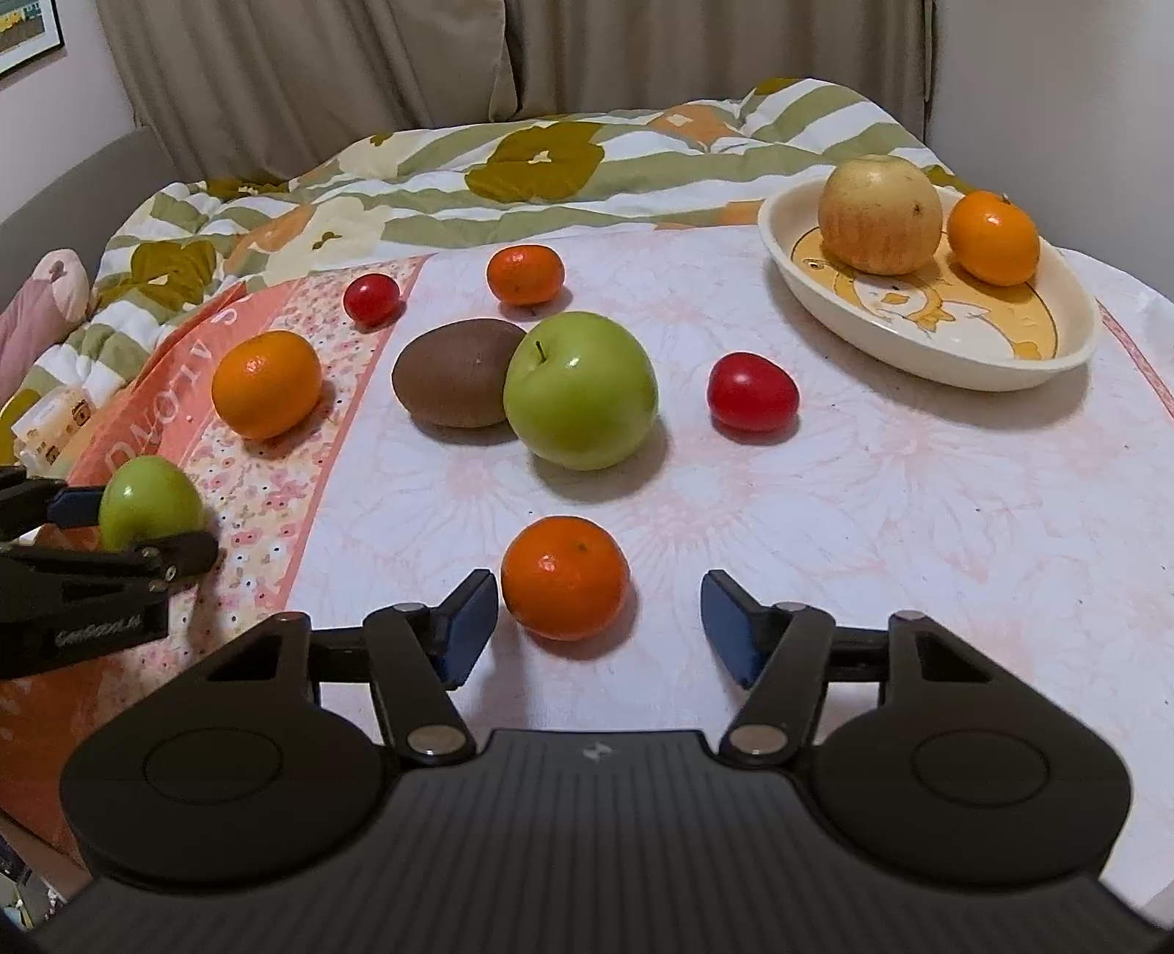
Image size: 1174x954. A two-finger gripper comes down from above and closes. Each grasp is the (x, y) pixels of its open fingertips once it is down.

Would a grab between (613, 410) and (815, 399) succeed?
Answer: No

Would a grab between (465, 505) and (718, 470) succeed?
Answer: No

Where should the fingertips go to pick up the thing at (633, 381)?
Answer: [[488, 408], [688, 400]]

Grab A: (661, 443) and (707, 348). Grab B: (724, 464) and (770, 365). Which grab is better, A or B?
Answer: B

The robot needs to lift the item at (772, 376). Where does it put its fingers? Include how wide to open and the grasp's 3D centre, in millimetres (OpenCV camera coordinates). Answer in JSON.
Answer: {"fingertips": [[693, 366], [820, 452]], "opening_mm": 66, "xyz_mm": [63, -19, 207]}

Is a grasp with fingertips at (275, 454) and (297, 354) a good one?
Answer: Yes

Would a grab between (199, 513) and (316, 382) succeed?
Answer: No

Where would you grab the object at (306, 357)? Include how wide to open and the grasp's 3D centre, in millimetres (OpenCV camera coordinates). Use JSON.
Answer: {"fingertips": [[219, 432], [337, 364]], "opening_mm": 73, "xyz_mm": [-158, -28, 241]}

